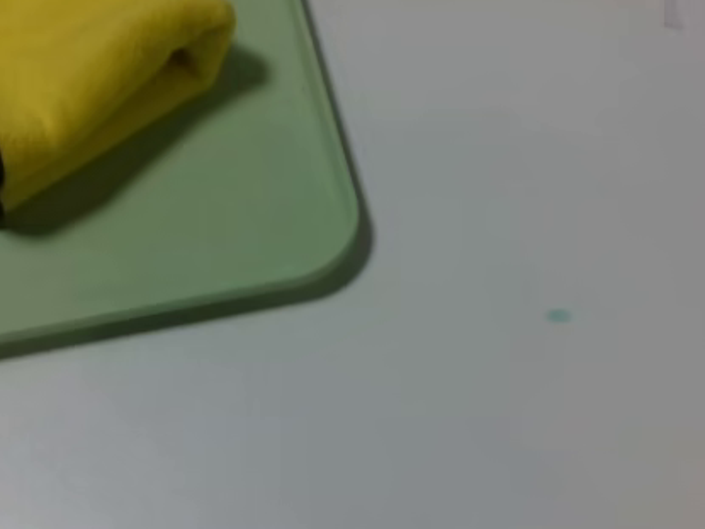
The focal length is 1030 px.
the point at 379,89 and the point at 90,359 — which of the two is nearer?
the point at 90,359

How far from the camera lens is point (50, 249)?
16.65 inches

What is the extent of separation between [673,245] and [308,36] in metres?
0.183

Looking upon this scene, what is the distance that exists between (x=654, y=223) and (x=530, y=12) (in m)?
0.126

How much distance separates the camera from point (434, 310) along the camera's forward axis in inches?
16.08

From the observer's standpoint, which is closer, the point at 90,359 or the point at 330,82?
the point at 90,359

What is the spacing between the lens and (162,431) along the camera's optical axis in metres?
0.382

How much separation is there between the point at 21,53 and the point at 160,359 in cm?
14.3

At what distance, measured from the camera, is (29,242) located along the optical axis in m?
0.425

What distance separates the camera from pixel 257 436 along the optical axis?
14.99 inches

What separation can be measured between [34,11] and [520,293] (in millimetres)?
236

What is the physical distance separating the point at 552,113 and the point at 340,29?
0.107 meters

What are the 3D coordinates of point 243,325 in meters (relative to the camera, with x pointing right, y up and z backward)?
(-0.043, -0.024, -0.405)

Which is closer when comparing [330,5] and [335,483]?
[335,483]

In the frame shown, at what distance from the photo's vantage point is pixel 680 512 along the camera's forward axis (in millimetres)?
366

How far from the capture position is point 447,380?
0.392 meters

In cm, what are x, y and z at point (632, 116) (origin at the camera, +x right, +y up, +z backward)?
(12.1, 6.4, -46.0)

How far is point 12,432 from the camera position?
382 millimetres

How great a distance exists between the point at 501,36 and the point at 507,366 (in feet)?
0.559

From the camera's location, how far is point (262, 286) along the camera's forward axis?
40.4 cm

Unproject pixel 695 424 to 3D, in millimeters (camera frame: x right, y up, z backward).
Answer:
(123, -58, -384)
